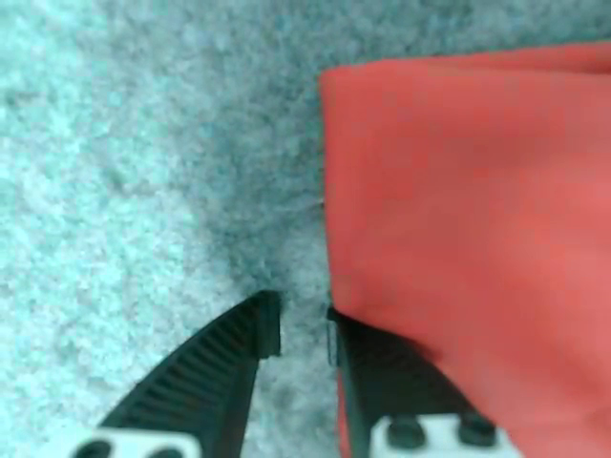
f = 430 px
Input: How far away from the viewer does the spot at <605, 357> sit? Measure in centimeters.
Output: Around 10.6 cm.
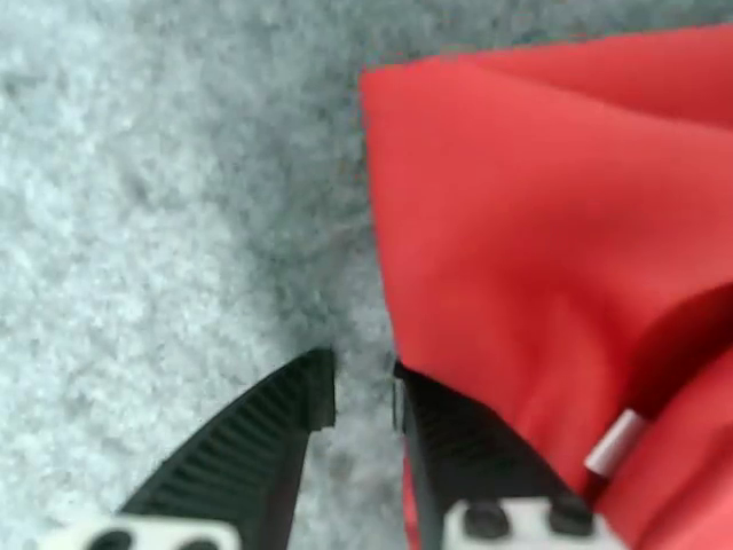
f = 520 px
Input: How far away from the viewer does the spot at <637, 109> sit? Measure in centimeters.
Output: Around 8.1 cm.
